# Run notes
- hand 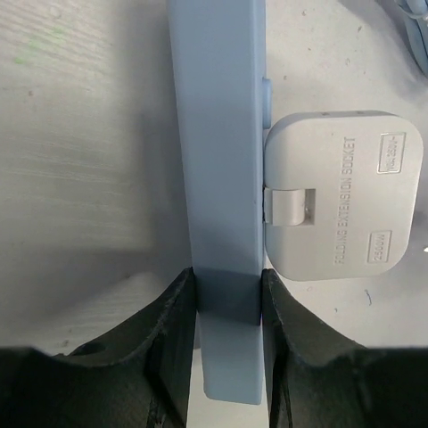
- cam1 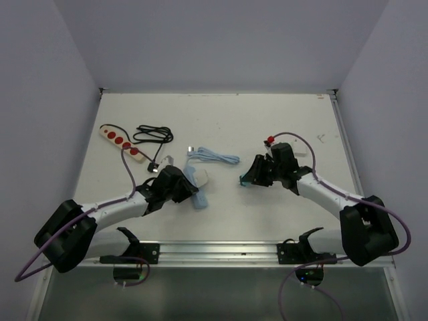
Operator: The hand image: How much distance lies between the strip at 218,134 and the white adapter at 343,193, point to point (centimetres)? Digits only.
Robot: 4.7
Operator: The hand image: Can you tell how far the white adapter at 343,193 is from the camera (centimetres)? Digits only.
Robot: 12.1
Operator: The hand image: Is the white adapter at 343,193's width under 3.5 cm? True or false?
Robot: False.
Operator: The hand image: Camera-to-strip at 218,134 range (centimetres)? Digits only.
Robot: 11.0
